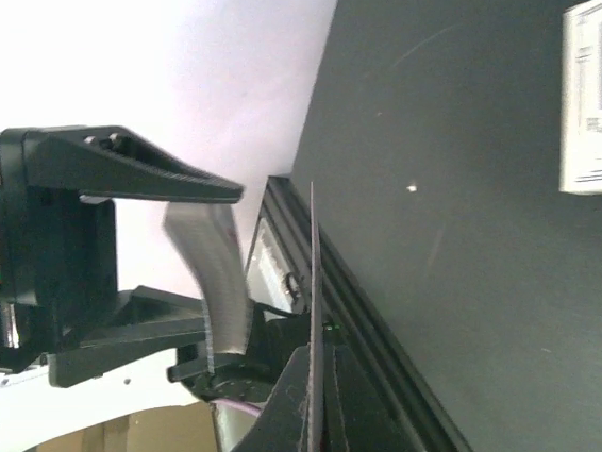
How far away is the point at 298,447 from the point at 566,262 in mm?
204

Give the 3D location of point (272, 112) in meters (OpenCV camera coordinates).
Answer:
(-0.040, -0.164, 0.598)

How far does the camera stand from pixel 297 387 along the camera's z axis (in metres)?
0.07

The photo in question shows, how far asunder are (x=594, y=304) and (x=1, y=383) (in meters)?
0.43

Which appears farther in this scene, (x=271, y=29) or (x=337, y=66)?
(x=271, y=29)

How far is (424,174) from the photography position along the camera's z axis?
1.031ft

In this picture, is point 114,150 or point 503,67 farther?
point 503,67

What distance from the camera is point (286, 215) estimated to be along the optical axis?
567 mm

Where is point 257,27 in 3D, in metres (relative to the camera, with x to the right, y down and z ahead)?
(-0.055, -0.255, 0.529)

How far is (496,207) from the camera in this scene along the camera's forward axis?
251 mm

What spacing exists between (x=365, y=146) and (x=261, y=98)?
24.0cm

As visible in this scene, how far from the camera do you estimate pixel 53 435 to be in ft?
1.15

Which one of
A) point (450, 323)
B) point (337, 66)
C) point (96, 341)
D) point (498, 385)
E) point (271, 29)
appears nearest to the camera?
point (96, 341)

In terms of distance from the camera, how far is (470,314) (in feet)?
0.87

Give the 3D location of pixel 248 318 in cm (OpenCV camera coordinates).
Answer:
(-2.1, 3.7, 16.8)

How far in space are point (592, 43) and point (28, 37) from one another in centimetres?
53.2

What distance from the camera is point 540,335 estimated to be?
21.8cm

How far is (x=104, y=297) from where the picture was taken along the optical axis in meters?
0.21

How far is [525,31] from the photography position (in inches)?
9.26

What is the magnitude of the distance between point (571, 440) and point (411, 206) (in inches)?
7.19

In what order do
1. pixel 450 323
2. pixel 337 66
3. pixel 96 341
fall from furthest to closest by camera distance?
pixel 337 66 > pixel 450 323 > pixel 96 341

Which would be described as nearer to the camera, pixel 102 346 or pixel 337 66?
pixel 102 346

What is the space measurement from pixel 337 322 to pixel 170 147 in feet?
1.13
